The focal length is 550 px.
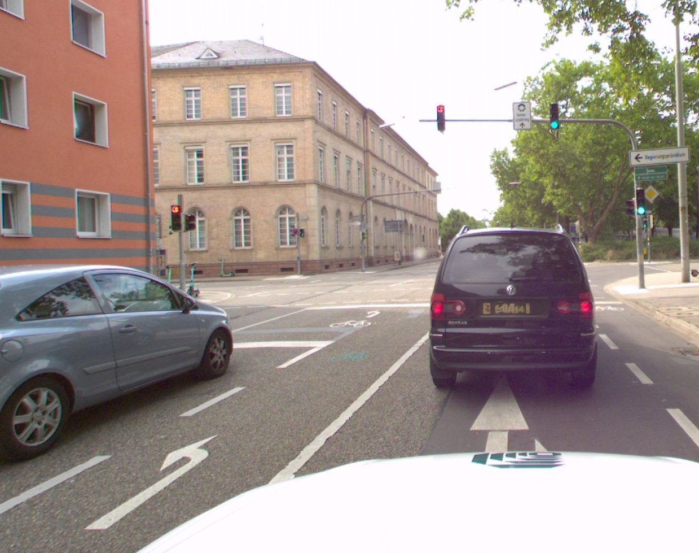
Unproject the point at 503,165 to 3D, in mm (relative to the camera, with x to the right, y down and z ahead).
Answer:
(17195, -12317, 58874)

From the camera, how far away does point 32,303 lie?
5.27 metres

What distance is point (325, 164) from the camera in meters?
39.7

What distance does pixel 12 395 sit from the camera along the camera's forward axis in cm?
482

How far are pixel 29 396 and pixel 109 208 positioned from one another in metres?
15.7

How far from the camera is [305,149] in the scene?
3736 centimetres

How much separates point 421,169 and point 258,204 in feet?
130

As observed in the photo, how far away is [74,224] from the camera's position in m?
18.3

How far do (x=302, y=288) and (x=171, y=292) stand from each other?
1705cm

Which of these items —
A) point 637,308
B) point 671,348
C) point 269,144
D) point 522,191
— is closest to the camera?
point 671,348

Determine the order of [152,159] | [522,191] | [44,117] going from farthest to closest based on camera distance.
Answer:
[522,191] > [152,159] > [44,117]

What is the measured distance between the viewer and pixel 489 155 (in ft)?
195

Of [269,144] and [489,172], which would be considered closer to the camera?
[269,144]

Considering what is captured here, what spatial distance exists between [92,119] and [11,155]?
11.3 feet

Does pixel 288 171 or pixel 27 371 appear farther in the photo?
pixel 288 171

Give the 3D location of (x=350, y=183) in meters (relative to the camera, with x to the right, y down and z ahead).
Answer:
(0.44, -7.37, 45.47)

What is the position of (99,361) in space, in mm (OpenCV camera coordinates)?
(-2019, 702, 5606)

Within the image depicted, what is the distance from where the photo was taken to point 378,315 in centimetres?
1271

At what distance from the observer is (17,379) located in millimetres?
4815

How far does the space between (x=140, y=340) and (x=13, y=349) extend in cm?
131

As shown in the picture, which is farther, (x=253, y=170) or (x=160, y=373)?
(x=253, y=170)

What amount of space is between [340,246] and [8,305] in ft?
122

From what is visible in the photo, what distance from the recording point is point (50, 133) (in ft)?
57.6
